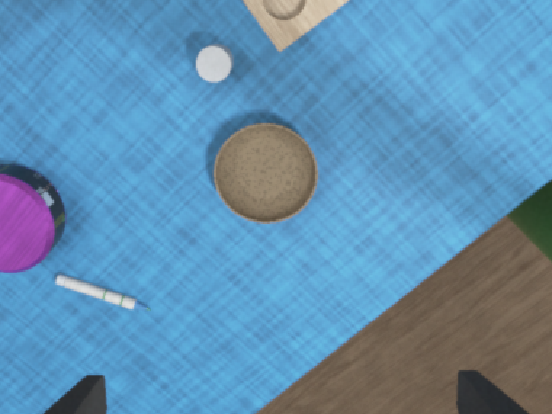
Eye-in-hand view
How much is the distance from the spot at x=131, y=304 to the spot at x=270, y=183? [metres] 0.163 meters
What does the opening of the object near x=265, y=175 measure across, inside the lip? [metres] 0.077 meters
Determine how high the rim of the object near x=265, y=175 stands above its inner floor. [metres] 0.017 meters
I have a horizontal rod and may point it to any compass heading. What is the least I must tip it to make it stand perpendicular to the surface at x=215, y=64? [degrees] 90 deg
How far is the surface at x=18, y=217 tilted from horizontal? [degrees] 0 deg
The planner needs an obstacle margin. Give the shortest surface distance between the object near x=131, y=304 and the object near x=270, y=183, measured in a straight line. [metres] 0.125 meters
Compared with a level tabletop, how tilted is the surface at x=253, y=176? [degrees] 0 deg
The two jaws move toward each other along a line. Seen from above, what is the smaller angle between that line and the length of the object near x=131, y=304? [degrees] 22 deg
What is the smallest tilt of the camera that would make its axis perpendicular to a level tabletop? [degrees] 20 deg
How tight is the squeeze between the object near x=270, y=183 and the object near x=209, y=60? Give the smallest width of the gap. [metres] 0.039 meters
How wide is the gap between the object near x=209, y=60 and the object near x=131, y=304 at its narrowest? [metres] 0.205 meters
